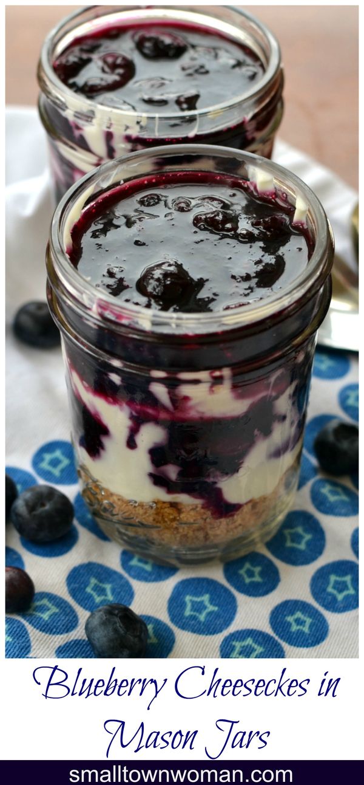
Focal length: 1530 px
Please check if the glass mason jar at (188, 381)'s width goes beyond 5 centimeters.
yes
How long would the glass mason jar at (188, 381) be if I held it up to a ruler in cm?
10.5
